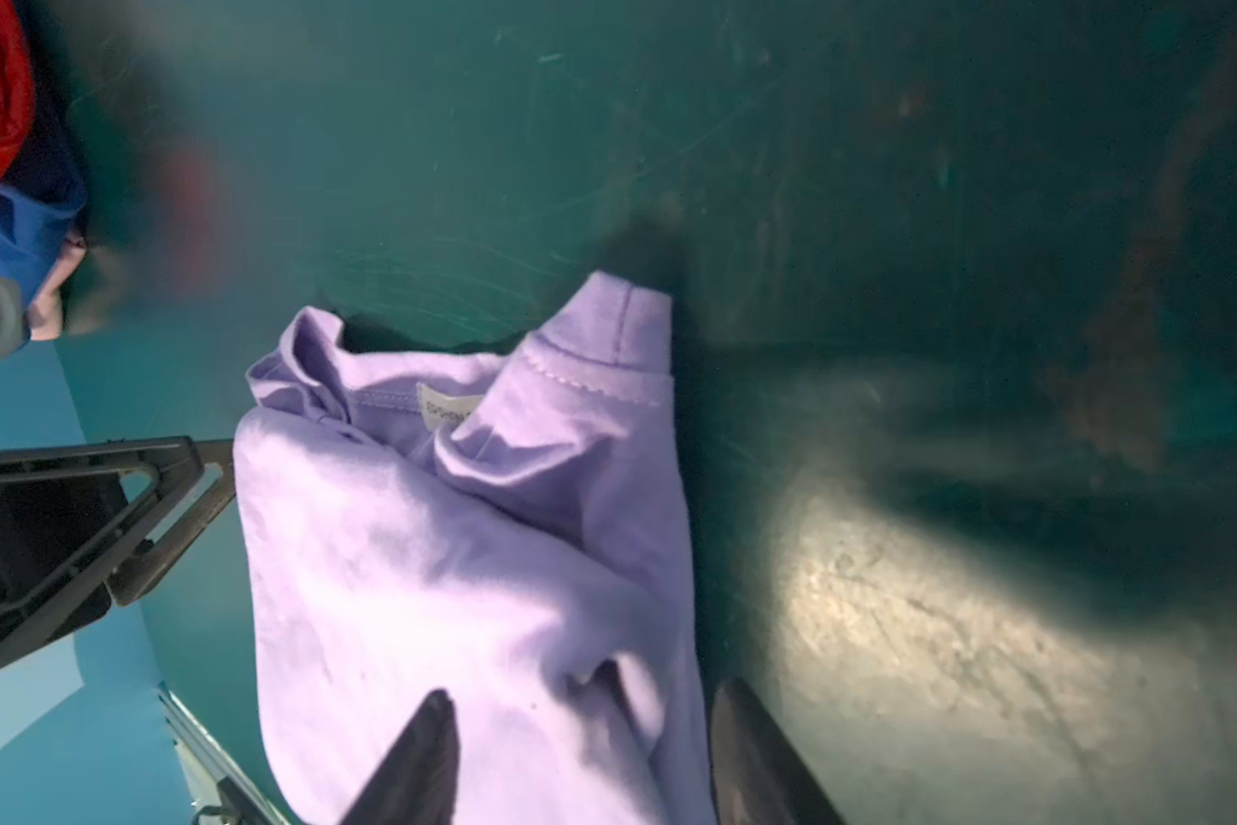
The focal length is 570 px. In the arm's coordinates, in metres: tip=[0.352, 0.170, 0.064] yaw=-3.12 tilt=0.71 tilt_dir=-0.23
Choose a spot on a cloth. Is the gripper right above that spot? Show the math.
Cloth: at (460, 581)
Where the gripper would land: (711, 568)
Offset right in the image ≈ -0.046 m
Offset up in the image ≈ -0.004 m
Image right, in the arm's axes = (cos(yaw), sin(yaw)) = (cos(-3.12), sin(-3.12)) = (-1.000, -0.022)
Image up, in the arm's axes = (-sin(yaw), cos(yaw)) = (0.022, -1.000)
Move = offset right × image right + offset up × image up = -0.046 × (-1.000, -0.022) + (-0.004) × (0.022, -1.000) = (0.046, 0.005) m
Target = tip + move = (0.352, 0.170) + (0.046, 0.005) = (0.398, 0.175) m
Length of the move = √(0.046² + 0.005²) = 0.046 m
Lined up (within 0.02 m)? 0.046 ≥ 0.02, so no
